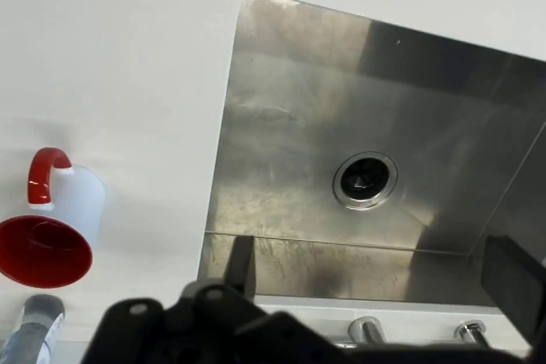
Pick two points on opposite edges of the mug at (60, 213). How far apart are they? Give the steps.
Real span ≈ 13.2 cm
Edges: (21, 283), (86, 168)
Span in the image = sqrt((86 - 21)^2 + (283 - 168)^2) = 132 px
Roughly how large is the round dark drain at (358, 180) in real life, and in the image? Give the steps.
Real span ≈ 11.4 cm
Edges: (334, 180), (396, 180)
Span in the image = 396 - 334 = 62 px
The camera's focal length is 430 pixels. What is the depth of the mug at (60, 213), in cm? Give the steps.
Depth = focal length * real span / span in the image = 430 * 13.2 / 132 = 43.0 cm
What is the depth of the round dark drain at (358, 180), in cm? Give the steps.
Depth = focal length * real span / span in the image = 430 * 11.4 / 62 = 79.1 cm
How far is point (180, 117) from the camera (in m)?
0.459
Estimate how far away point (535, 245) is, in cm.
74.9
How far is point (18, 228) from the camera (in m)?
0.405
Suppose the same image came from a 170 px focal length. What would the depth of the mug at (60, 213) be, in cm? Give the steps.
Depth = focal length * real span / span in the image = 170 * 13.2 / 132 = 17.0 cm
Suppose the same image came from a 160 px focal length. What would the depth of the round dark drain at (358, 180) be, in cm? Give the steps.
Depth = focal length * real span / span in the image = 160 * 11.4 / 62 = 29.4 cm
